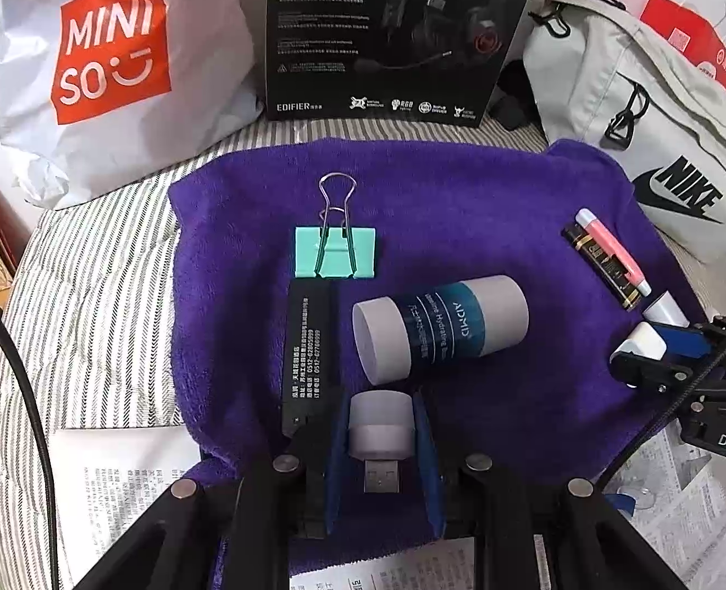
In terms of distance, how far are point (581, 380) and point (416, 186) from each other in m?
0.161

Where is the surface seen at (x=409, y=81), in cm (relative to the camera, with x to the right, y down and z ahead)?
(3.8, -19.1, 25.5)

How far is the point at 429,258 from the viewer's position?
0.638 feet

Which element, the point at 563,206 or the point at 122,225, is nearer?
the point at 122,225

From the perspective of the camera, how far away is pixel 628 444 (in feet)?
0.436

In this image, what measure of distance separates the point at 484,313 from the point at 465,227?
9.4cm

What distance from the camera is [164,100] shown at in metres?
0.164

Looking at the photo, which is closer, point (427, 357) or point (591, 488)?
point (591, 488)

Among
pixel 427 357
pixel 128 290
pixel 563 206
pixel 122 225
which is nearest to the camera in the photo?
pixel 427 357

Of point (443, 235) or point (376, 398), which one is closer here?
point (376, 398)

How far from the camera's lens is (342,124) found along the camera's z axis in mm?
277

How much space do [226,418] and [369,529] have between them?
7.0cm

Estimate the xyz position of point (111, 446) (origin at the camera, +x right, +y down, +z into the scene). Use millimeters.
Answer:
(-125, 71, 119)

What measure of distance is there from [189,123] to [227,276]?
0.147 m

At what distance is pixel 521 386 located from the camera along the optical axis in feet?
0.512

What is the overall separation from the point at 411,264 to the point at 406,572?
0.522 ft

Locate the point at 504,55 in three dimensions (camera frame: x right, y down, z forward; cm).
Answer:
(12.5, -22.2, 23.3)

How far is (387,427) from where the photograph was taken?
104 millimetres

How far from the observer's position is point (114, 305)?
0.537 feet

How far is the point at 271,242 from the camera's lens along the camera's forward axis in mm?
179

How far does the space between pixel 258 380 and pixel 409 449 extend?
7.2 cm

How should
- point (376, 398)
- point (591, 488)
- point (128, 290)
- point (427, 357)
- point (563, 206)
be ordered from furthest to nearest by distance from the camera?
point (563, 206), point (128, 290), point (427, 357), point (376, 398), point (591, 488)

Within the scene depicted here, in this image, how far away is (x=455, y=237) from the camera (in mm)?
206
